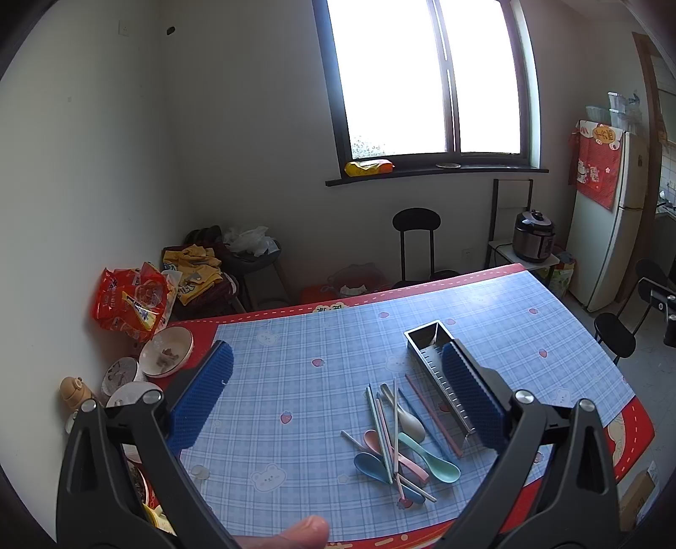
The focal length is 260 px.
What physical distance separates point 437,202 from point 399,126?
19.32 inches

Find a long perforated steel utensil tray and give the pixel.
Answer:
[440,380]

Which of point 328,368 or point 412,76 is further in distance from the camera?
point 412,76

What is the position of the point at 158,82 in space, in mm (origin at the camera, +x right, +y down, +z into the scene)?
(-929, -980, 830)

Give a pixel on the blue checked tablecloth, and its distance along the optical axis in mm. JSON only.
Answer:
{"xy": [295, 380], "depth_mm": 553}

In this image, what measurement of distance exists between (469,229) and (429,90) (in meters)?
0.902

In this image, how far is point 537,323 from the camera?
1.809ft

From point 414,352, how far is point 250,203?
1122mm

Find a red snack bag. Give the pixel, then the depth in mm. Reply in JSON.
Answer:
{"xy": [130, 302], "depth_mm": 565}

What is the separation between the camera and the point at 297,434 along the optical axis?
436mm

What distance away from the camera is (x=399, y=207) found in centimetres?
139.4

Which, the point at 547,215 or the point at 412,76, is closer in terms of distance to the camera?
the point at 412,76

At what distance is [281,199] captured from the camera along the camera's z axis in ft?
4.293

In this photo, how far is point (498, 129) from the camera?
1.321 meters

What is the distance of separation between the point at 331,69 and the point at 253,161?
0.640 metres

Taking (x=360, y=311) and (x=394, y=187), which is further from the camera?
(x=394, y=187)

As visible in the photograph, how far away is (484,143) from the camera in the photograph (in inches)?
54.10

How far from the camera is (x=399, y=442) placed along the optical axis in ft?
1.297

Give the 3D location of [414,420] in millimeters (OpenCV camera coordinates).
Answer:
(142, 276, 413)

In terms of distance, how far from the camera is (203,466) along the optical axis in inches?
14.36
